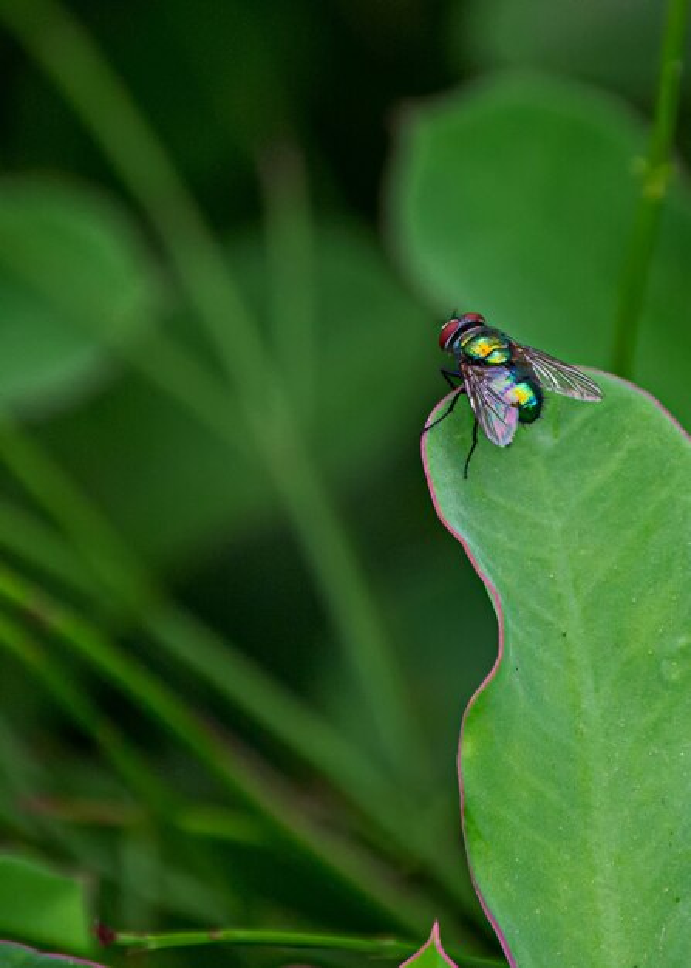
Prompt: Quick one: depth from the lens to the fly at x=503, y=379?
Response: about 4.9 inches

